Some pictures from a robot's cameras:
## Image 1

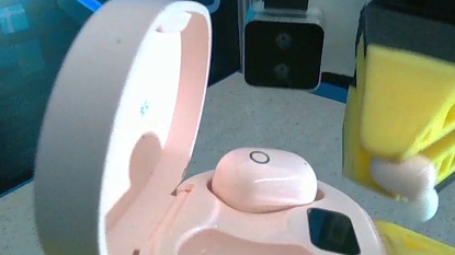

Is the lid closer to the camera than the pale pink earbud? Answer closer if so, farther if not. closer
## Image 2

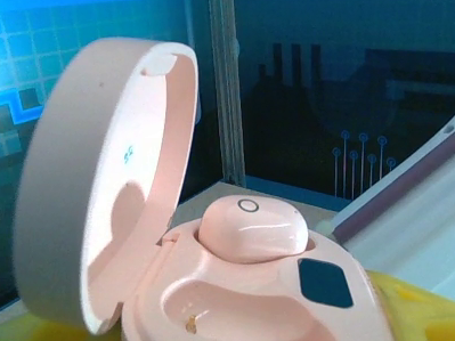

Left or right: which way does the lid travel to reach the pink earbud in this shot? right
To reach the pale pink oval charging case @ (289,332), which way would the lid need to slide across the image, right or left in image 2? right
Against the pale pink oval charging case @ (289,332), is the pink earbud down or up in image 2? up
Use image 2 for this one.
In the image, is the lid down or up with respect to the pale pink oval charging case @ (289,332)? up
